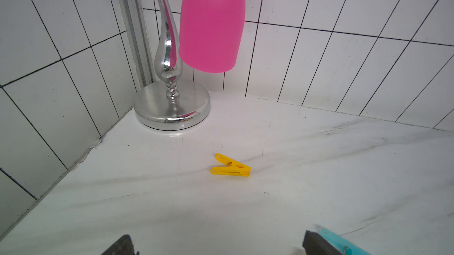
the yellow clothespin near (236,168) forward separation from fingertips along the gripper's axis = 13.7 centimeters.
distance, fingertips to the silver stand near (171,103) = 27.7 centimeters.
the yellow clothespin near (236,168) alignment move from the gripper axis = Right: 3.2 centimeters; down: 5.2 centimeters.
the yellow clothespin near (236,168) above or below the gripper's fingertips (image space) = Above.
